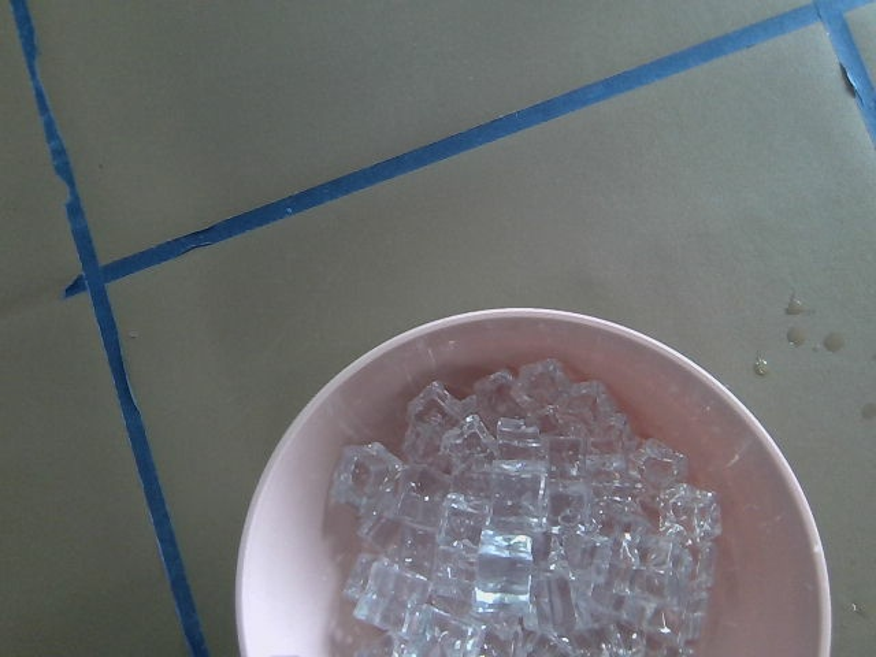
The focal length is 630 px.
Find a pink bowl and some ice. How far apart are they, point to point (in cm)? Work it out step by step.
Pink bowl: at (299, 546), depth: about 26.1 cm
Ice: at (503, 575), depth: about 25.9 cm
Gap across the image: about 8.5 cm
Depth gap = 26.1 - 25.9 = 0.2 cm
Total distance = sqrt(gap across the image^2 + depth gap^2) = sqrt(8.5^2 + 0.2^2) = 8.5 cm
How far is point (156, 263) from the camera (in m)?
0.343
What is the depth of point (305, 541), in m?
0.267
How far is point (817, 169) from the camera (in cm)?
31.2
